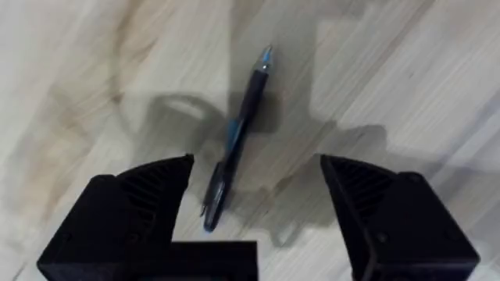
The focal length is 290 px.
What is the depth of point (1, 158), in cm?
21.9
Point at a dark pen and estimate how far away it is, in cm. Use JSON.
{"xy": [224, 171], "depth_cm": 21.4}
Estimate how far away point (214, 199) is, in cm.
21.9
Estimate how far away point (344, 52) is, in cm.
20.0
